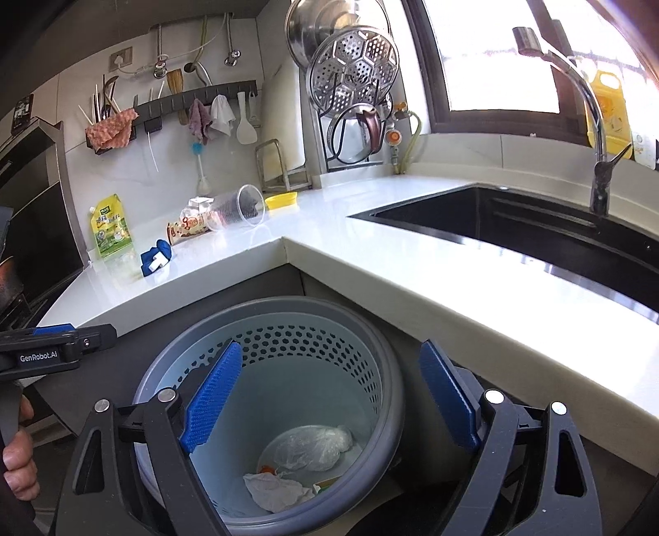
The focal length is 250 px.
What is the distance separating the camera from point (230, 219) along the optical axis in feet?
1.443

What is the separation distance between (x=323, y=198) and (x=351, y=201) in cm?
10.8

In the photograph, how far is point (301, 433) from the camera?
371mm

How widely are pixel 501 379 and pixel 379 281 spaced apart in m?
0.110

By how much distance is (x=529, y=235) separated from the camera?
427 millimetres

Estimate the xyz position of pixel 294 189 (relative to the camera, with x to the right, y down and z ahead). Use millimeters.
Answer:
(-104, -261, 685)

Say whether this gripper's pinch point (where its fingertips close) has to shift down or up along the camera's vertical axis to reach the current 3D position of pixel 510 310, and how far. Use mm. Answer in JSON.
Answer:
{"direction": "up", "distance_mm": 19}

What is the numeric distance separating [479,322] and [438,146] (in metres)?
0.732

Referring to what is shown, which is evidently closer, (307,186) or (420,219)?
(420,219)

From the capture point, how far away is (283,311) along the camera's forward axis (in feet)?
1.010

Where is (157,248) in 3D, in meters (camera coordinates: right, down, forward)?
(-0.251, -0.048, 0.303)

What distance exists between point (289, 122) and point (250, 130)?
0.726 ft

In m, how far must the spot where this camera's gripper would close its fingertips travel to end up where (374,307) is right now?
0.084

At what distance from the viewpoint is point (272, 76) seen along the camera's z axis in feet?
2.033

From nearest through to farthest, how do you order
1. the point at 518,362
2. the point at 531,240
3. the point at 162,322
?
1. the point at 518,362
2. the point at 162,322
3. the point at 531,240

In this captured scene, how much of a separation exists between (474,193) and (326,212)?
37.7 centimetres

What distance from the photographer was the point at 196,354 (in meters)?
0.280

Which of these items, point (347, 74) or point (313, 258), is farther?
point (347, 74)

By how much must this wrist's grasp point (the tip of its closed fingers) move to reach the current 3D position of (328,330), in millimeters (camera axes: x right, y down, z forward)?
(-4, 21, 162)

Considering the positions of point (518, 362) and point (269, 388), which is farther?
point (269, 388)

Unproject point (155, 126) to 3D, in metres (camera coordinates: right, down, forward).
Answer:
(-0.544, -0.480, 0.534)

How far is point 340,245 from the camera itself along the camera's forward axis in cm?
25.3

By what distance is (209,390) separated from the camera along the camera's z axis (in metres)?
0.079

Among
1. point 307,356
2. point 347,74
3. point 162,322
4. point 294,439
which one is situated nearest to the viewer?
point 162,322

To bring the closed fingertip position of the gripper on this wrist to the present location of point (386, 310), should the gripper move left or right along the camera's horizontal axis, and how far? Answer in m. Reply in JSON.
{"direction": "right", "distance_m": 0.041}

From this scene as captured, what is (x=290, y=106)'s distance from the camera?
548 mm

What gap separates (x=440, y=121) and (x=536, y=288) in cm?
87.1
